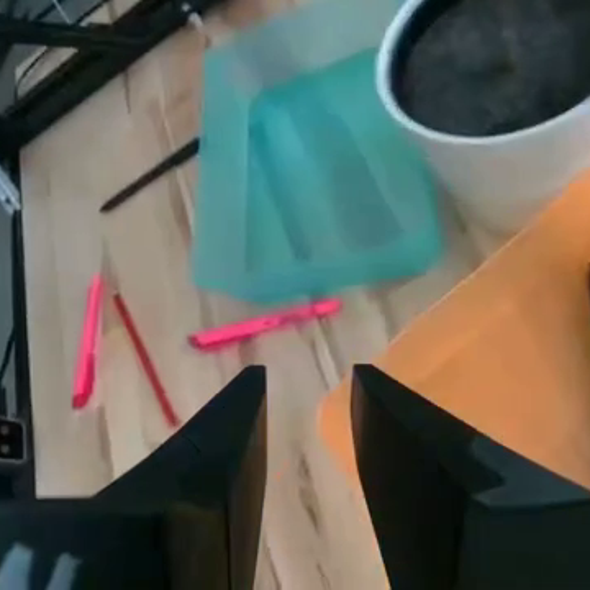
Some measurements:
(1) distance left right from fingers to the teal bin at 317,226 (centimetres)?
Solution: right by 3.4 cm
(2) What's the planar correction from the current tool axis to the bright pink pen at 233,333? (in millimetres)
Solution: left by 37 mm; down by 133 mm
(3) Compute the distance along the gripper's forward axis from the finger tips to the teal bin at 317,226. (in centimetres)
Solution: 35.3 cm
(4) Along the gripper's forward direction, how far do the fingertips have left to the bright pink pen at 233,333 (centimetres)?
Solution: 31.5 cm
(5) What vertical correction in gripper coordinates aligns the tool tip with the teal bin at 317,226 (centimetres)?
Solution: down by 5.1 cm
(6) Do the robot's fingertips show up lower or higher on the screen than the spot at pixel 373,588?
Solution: higher
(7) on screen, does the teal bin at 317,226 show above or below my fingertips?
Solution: above
